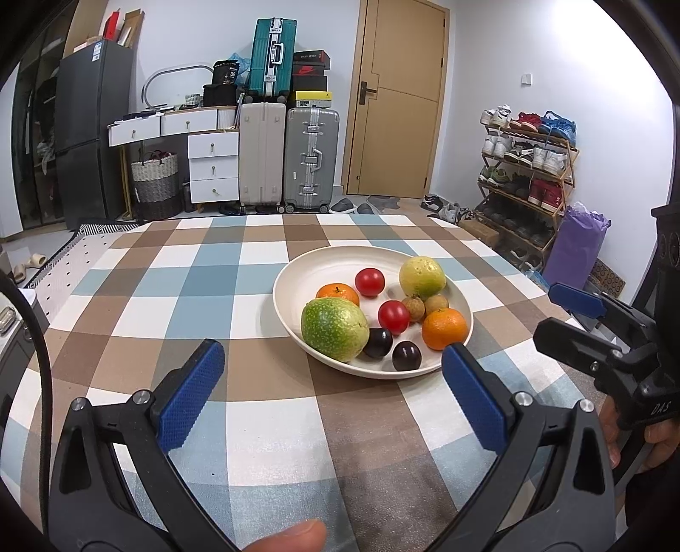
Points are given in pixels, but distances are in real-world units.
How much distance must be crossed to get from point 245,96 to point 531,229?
82.93 inches

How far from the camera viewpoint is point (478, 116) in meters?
1.938

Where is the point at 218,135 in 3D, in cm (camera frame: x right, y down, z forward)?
(-77.6, -89.7, 149.8)

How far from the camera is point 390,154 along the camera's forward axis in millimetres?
2523

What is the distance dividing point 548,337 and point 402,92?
282.7cm

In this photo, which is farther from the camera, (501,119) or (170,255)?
(501,119)

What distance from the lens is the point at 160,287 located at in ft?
0.880

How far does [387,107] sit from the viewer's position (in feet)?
7.343

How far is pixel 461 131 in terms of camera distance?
7.362 feet

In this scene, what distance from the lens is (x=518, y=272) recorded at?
15.07 inches

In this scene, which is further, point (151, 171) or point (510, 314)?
point (151, 171)

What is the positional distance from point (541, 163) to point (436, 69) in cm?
187.4

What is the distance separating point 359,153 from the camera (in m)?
2.434

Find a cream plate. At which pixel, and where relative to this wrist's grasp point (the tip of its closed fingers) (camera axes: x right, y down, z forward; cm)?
(305,272), offset (-3.1, -2.9, 16.8)

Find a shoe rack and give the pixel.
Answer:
(526, 178)

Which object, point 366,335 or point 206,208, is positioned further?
point 206,208

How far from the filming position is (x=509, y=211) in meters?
1.555

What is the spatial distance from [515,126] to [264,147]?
173.7 centimetres

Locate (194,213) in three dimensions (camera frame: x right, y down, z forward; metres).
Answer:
(-1.048, -0.404, 1.761)
